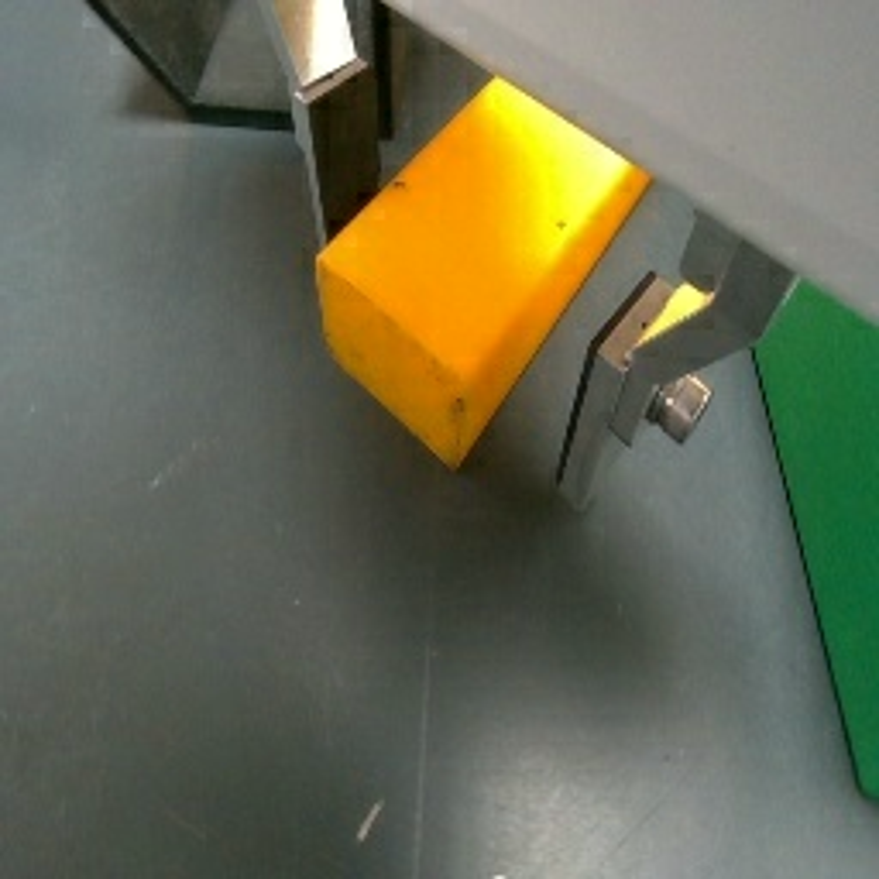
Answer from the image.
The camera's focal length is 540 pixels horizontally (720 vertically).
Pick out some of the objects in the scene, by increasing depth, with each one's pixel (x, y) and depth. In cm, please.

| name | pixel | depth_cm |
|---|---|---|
| yellow block | [448, 283] | 13.4 |
| green board | [818, 362] | 14.3 |

